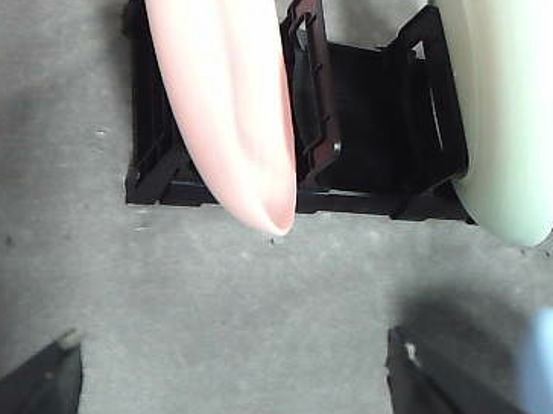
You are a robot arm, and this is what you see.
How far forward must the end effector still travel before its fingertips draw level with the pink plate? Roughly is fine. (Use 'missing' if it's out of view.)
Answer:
The pink plate: 14 centimetres.
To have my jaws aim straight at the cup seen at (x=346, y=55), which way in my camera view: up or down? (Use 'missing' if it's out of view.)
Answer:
missing
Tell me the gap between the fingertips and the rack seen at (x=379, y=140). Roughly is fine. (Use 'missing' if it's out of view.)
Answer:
Estimated at 34 centimetres.
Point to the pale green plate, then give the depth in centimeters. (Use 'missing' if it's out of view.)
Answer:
(x=506, y=50), 30 centimetres
